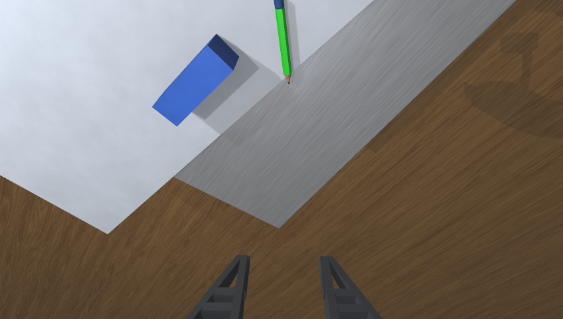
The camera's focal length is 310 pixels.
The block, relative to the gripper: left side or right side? left
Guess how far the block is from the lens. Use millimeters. 341
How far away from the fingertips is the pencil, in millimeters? 286
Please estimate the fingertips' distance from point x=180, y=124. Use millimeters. 350
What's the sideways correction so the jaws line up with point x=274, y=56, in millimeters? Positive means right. -12
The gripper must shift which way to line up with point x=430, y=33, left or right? right
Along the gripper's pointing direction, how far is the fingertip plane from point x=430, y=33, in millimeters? 295
